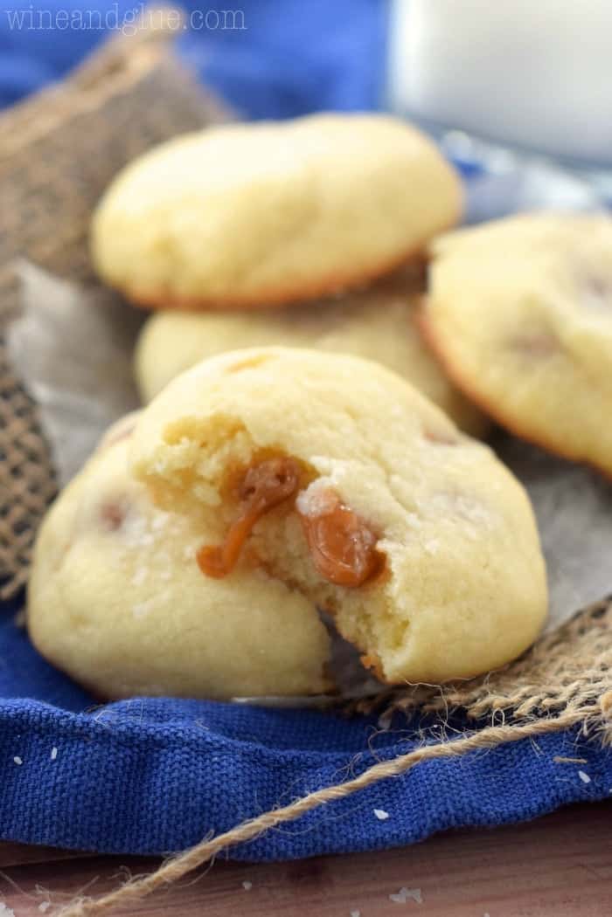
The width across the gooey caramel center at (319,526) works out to 2 cm.
